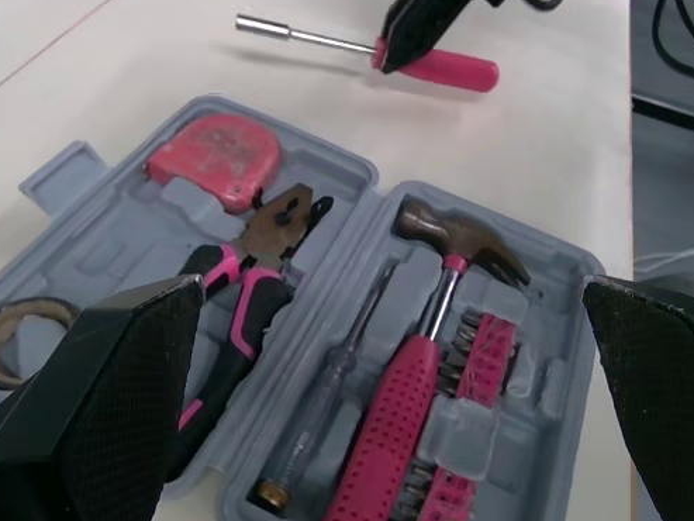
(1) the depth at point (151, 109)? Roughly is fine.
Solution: Somewhere near 0.33 meters.
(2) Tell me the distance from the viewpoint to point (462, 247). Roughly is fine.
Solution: 0.28 meters or so.
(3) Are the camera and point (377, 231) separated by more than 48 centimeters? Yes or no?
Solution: No
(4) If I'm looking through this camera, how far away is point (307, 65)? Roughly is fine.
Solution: 0.37 meters from the camera.
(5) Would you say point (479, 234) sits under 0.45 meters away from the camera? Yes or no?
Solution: Yes
